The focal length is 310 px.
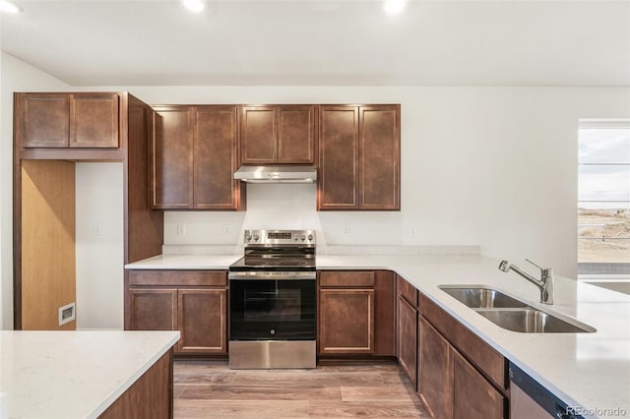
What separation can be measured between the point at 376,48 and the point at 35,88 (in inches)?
126

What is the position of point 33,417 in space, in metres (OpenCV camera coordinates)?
(-0.66, 0.49, 0.72)

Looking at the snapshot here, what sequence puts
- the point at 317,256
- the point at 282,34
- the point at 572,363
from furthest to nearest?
the point at 317,256, the point at 282,34, the point at 572,363

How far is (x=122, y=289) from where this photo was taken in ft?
11.1

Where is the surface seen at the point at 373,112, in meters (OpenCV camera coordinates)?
(0.59, -0.97, 3.11)

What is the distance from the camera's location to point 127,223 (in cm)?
278

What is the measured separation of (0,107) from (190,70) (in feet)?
5.15

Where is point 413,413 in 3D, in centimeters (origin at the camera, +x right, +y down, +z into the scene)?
(68, 141, 215)

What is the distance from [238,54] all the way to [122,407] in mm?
2585

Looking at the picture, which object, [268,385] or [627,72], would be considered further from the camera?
[627,72]

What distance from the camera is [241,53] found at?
8.66 ft

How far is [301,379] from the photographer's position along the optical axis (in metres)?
2.57

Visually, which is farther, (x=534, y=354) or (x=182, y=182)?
(x=182, y=182)

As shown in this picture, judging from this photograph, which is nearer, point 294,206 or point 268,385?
point 268,385

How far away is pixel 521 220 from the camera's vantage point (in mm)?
3389

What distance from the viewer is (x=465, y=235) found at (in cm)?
340

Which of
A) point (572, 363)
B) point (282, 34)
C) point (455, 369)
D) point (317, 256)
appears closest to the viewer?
point (572, 363)

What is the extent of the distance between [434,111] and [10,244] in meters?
4.23

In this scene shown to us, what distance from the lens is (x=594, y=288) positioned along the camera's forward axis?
193cm

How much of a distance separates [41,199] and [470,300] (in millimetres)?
3746

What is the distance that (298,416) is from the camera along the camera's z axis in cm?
212

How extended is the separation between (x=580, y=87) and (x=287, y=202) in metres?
3.39

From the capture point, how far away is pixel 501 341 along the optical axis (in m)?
1.19
